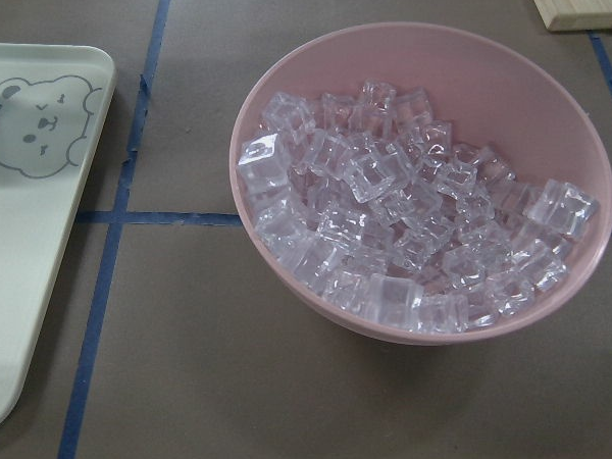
1. What's the length of the vector from the spot at pixel (x=550, y=10) to the spot at pixel (x=423, y=37)? Measure in m. Number only.
0.220
2. For this image, determine the depth of the spot at pixel (x=22, y=288). Measure in m. Number only.
0.313
3. Taking the spot at pixel (x=152, y=135) as the closer one, how much farther is the spot at pixel (x=550, y=10)? Measure in m. Number only.
0.063
4. Is the spot at pixel (x=367, y=399) at less than 0.5 meters from the camera?
yes
5. What's the distance between the spot at pixel (x=22, y=288) and the spot at pixel (x=48, y=132)? Measure in m. Number only.
0.131
6. Which one is closer to the lens, the spot at pixel (x=423, y=37) or the spot at pixel (x=83, y=177), in this image?
spot at pixel (x=423, y=37)
7. If I'm looking through this camera, how far away is the spot at pixel (x=48, y=132)? Measure in m. Number only.
0.373
